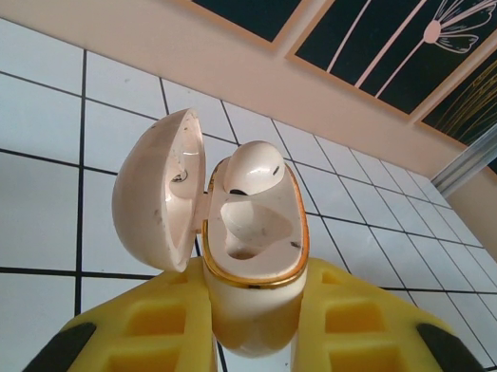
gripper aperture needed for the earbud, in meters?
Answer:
0.015 meters.
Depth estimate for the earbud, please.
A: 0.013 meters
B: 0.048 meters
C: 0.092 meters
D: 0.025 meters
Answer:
C
